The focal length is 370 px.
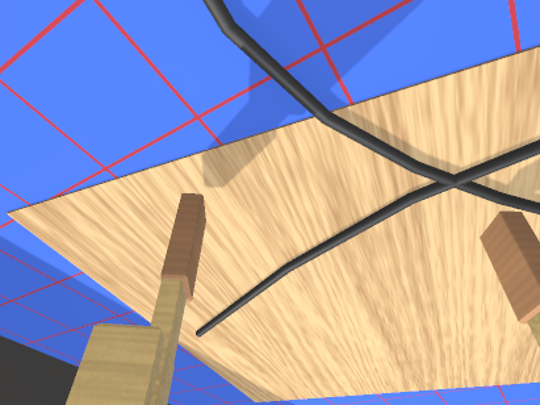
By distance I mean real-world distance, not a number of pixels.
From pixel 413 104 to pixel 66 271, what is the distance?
0.17 meters

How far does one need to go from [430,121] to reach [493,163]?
2.7 cm

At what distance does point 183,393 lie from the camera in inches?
12.51

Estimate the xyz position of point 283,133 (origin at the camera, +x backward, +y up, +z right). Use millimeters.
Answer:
(-114, 21, 4)

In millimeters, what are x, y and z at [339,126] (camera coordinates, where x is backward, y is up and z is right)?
(-108, 22, 20)

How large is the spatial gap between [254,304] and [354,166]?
0.10 meters

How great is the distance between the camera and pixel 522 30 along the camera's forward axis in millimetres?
92

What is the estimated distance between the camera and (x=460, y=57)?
97mm

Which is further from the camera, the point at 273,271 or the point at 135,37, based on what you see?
the point at 273,271

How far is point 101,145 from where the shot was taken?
0.12 m

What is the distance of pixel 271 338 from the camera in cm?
22.8

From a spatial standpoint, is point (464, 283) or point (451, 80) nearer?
point (451, 80)

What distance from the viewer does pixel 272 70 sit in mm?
94

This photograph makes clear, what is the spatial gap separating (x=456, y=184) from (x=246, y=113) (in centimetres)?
7.3

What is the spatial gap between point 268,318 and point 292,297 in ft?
0.09

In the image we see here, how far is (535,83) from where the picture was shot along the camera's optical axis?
0.10 m

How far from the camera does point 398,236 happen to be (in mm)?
152

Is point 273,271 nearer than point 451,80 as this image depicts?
No

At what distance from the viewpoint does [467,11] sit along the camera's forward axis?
89mm

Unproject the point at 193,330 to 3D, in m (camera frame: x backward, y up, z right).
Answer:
(-0.222, -0.077, -0.046)

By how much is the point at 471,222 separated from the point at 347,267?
2.08 inches
